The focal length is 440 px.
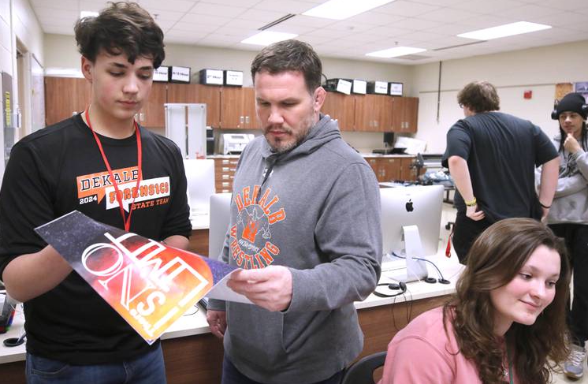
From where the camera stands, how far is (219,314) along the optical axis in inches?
55.2

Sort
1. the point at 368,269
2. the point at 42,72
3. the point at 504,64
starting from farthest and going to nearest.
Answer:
1. the point at 504,64
2. the point at 42,72
3. the point at 368,269

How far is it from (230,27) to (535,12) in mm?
3978

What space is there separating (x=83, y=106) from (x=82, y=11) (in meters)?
1.82

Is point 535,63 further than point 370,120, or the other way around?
point 370,120

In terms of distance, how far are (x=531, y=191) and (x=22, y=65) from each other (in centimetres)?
527

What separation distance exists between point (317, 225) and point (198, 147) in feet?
20.2

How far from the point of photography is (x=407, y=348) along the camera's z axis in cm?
113

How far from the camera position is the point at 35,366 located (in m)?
0.99

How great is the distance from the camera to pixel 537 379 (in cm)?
125

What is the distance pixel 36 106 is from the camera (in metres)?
5.85

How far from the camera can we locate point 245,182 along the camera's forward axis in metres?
1.30

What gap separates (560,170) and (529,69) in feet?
18.0

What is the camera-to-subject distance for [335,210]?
3.50 ft

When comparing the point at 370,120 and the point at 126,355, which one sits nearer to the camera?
the point at 126,355

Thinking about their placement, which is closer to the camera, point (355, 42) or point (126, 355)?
point (126, 355)

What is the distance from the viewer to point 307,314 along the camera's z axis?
1.14 metres

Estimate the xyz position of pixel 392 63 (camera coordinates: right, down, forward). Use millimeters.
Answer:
(2194, -2854, 9824)

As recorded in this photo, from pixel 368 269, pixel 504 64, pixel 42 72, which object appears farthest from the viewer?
pixel 504 64

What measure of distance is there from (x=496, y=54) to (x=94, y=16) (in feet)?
27.8

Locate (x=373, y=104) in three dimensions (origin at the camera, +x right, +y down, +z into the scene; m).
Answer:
(1.67, -1.85, 9.33)

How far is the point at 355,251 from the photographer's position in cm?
102

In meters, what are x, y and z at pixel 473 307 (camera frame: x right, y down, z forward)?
(0.48, 0.31, 1.19)
